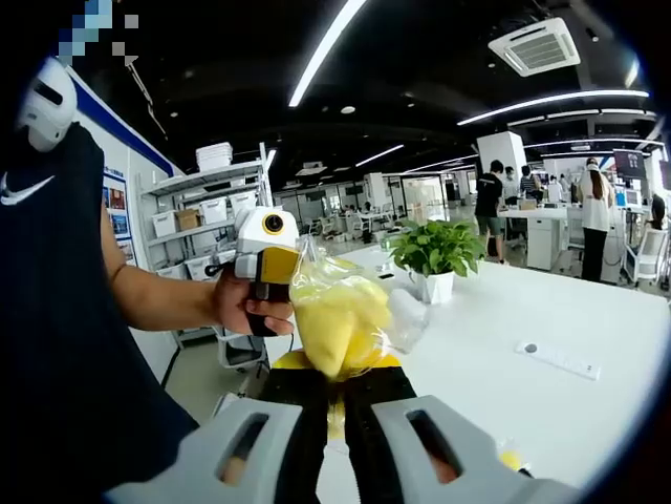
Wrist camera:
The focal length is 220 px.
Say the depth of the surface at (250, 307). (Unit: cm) about 23.0cm
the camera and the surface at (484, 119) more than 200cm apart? yes
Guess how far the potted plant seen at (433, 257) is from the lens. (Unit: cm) about 65.3cm
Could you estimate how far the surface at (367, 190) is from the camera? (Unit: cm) about 590.0cm
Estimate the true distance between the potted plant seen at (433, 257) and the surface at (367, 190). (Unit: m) about 5.509m
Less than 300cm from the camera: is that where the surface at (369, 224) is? no
